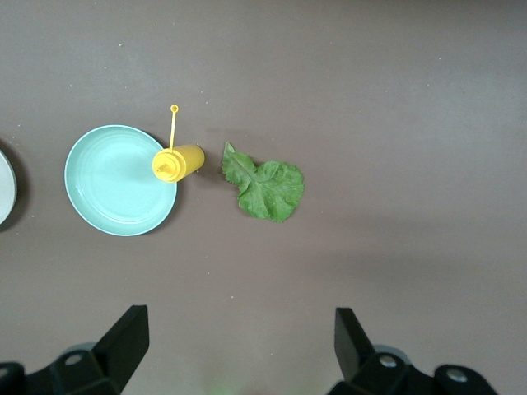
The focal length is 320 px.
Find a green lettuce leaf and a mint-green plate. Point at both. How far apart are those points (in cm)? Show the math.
Green lettuce leaf: at (272, 187), depth ≈ 57.6 cm
Mint-green plate: at (114, 189), depth ≈ 58.1 cm
Offset across the image ≈ 28.9 cm
Depth offset = 58.1 - 57.6 = 0.5 cm
Distance = √(offset across the image² + depth offset²) = √(28.9² + 0.5²) = 28.9 cm
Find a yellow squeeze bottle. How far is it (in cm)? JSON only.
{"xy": [173, 164], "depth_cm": 42.5}
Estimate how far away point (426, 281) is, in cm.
62.1
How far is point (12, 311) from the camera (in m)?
0.640
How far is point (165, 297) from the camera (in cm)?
63.3
